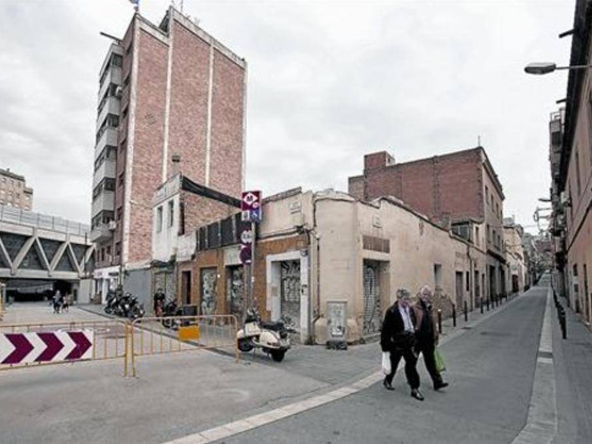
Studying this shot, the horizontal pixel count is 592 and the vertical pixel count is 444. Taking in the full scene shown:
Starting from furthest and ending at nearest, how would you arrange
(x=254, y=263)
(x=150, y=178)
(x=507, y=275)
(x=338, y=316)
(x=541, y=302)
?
(x=507, y=275) → (x=150, y=178) → (x=541, y=302) → (x=254, y=263) → (x=338, y=316)

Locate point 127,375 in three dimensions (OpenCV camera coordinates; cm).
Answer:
(-311, 284, 803)

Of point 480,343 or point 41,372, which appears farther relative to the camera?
point 480,343

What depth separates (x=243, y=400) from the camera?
20.8 ft

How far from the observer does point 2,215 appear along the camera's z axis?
191 ft

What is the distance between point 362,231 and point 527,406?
22.3ft

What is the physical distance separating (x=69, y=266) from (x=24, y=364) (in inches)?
2526

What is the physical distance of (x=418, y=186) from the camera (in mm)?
33653

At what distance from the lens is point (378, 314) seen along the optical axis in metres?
13.6

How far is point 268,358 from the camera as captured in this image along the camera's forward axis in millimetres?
9872

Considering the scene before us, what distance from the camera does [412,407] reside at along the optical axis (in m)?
6.07

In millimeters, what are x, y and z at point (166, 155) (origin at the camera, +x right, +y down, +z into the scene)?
(-11442, -5852, 38210)

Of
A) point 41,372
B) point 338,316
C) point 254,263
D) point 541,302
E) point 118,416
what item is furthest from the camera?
point 541,302

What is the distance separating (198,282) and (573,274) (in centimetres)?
1948

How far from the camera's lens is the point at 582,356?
1027 centimetres

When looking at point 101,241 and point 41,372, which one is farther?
point 101,241

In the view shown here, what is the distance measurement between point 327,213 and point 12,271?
2264 inches

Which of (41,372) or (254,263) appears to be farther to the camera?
(254,263)

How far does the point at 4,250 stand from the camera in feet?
178

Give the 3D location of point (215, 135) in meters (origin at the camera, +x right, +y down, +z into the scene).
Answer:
(-7.96, -8.51, 42.86)

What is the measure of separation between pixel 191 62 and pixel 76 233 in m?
37.4

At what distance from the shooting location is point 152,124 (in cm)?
3742

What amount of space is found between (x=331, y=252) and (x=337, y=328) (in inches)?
80.9
